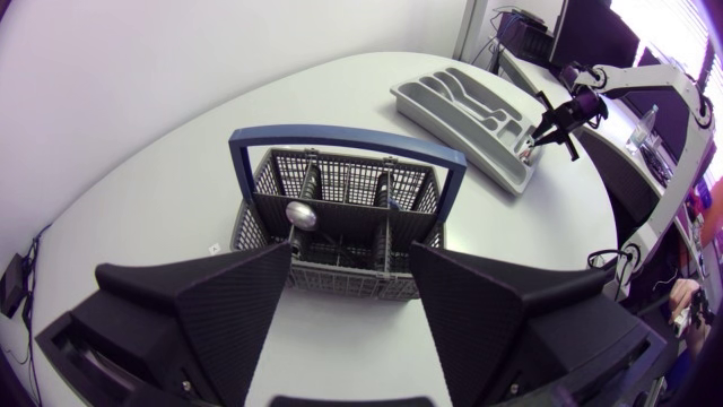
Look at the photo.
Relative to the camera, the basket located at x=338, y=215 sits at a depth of 29 cm.
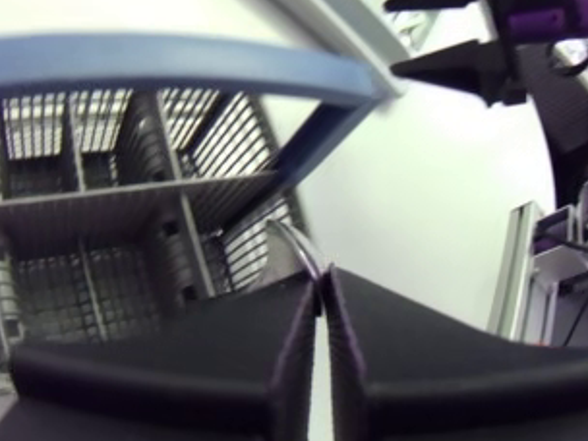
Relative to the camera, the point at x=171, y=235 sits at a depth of 23 cm.
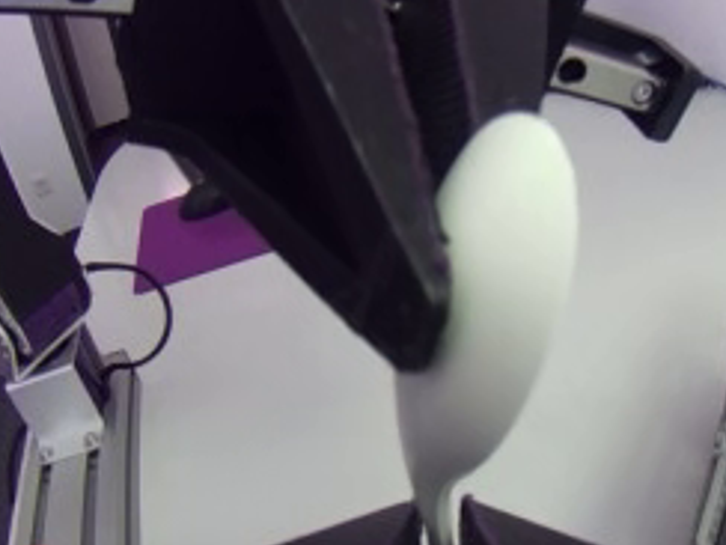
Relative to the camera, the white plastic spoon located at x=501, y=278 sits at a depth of 6 cm.
